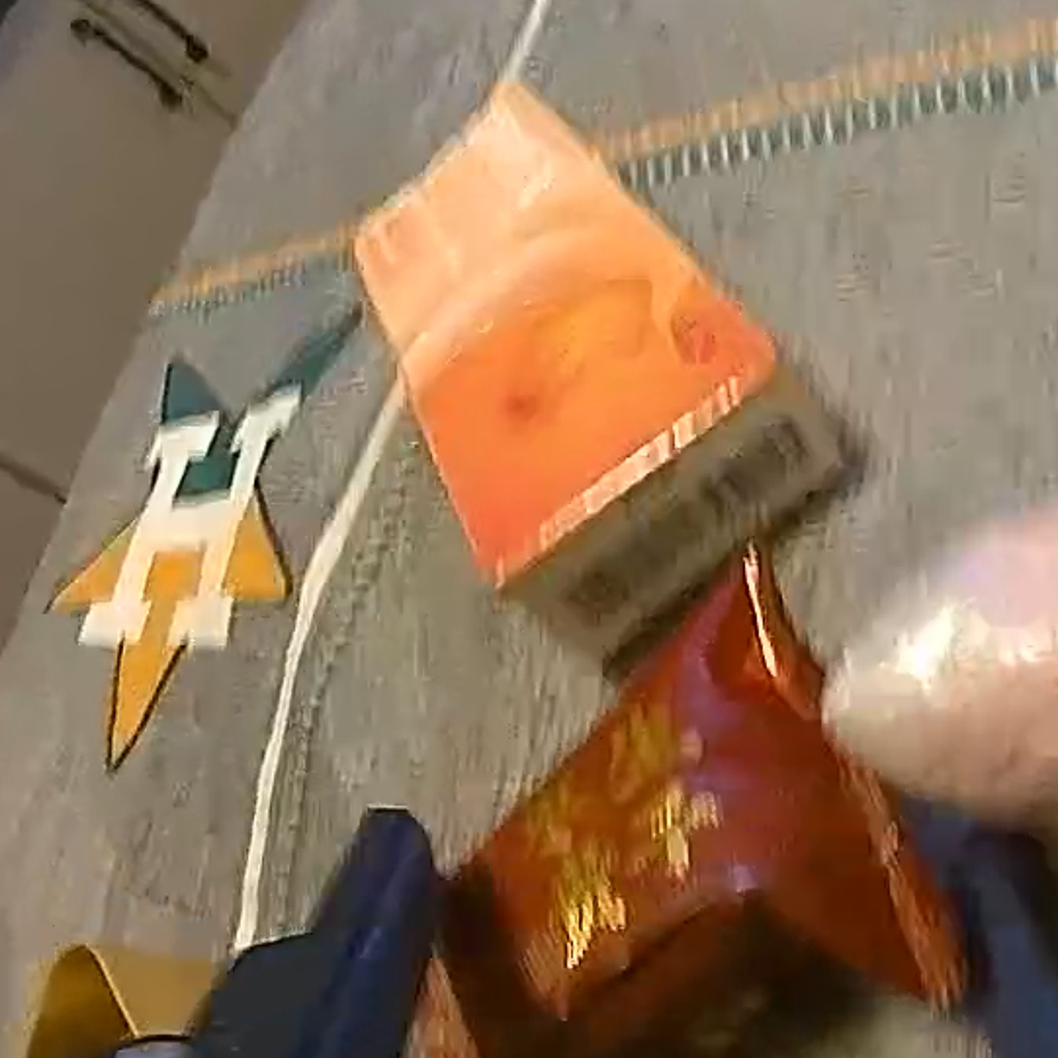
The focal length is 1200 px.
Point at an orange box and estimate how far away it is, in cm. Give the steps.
Position in the image: (618, 423)
Opposite edges: (448, 492), (691, 259)
Apparent span = √((691 - 448)² + (492 - 259)²) = 337 px
Physical span ≈ 4.6 cm
Depth = focal length × physical span / apparent span = 1200 × 4.6 / 337 = 16.4 cm
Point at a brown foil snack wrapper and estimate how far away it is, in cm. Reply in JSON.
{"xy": [706, 855], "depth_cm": 10.5}
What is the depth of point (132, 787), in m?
0.219
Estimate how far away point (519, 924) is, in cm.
11.8
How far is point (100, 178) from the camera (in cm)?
89.6
